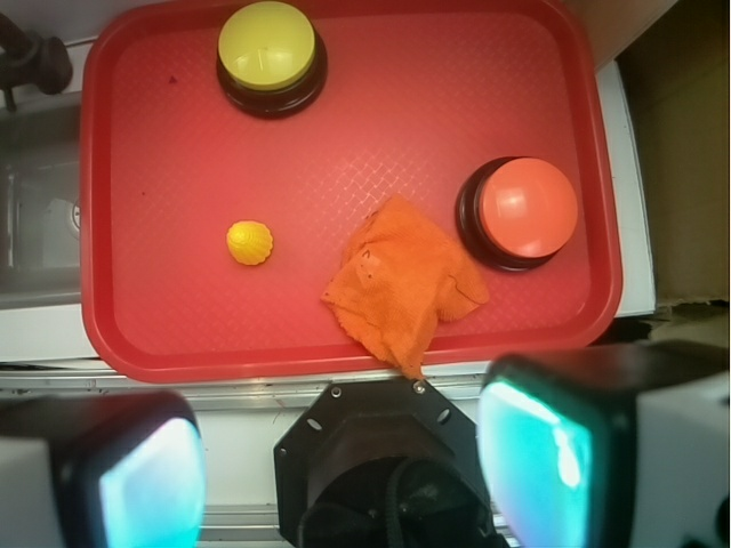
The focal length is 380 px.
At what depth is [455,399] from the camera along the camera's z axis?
270 millimetres

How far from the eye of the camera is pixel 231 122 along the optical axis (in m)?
0.30

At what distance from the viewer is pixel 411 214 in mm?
276

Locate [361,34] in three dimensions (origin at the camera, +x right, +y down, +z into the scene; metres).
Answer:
(0.012, -0.202, 0.301)

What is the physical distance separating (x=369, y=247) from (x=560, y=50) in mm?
237

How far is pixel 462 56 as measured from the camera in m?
0.30

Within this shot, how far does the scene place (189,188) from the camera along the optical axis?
294 millimetres

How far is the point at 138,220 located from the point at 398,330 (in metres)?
0.22

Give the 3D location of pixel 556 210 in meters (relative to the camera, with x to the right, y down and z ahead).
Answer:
(0.143, -0.047, 0.251)

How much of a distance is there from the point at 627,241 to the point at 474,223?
134 mm

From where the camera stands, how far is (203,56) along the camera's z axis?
301 millimetres

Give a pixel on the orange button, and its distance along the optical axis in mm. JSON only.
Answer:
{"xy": [529, 208], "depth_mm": 252}

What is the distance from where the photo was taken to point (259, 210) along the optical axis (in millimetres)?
292

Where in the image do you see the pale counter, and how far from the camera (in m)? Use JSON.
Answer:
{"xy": [47, 335], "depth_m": 0.290}

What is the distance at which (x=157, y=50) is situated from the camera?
0.30 metres

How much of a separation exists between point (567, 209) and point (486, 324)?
99 millimetres

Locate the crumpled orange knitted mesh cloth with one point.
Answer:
[402, 284]

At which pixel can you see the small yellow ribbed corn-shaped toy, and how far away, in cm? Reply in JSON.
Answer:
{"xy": [250, 242], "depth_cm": 26.6}

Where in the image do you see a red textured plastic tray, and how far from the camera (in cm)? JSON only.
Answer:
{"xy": [137, 171], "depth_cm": 29.4}
